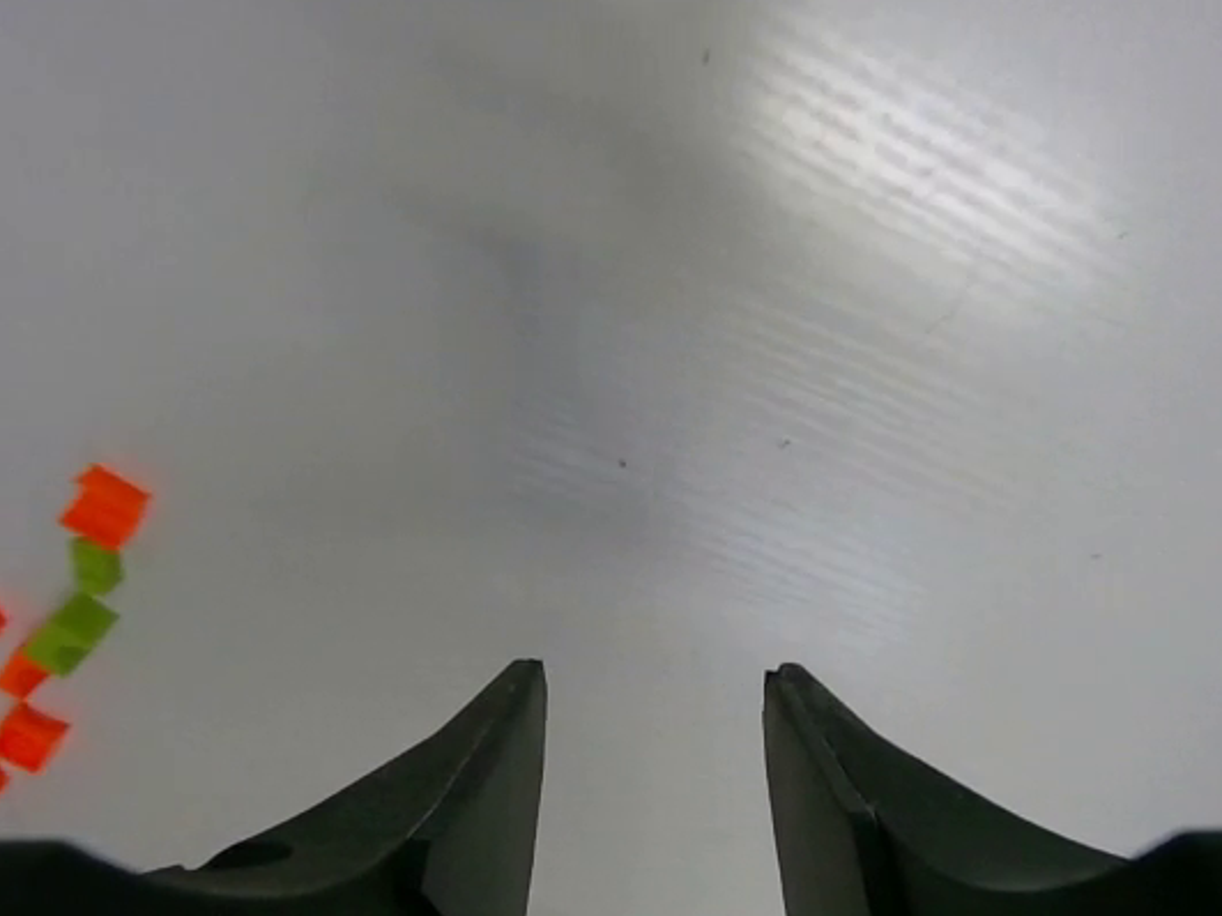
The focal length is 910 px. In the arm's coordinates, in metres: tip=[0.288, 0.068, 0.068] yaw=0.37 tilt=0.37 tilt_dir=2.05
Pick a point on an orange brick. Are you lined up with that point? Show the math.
Orange brick: pixel (26, 742)
Going straight down, the gripper lands at: (670, 462)
Error right in the picture ≈ -0.195 m
Error up in the picture ≈ -0.090 m
Picture right, in the arm's axes = (cos(yaw), sin(yaw)) = (cos(0.37), sin(0.37)) = (0.932, 0.362)
Picture up, in the arm's axes = (-sin(yaw), cos(yaw)) = (-0.362, 0.932)
Move = error right * picture right + error up * picture up = -0.195 * (0.932, 0.362) + (-0.090) * (-0.362, 0.932) = (-0.149, -0.154) m
New position = tip + move = (0.288, 0.068) + (-0.149, -0.154) = (0.139, -0.086) m
Distance to move = sqrt((-0.149)^2 + (-0.154)^2) = 0.214 m
Lined up (within 0.02 m)? 0.214 >= 0.02, so no
